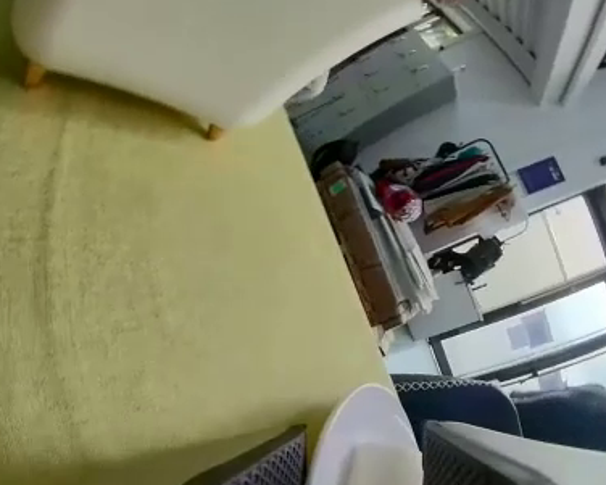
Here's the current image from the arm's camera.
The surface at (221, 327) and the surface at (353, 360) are 10.5 cm apart.
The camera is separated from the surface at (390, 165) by 231.7 cm.
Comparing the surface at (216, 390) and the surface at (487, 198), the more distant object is the surface at (487, 198).
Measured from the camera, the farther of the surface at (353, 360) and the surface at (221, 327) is the surface at (353, 360).
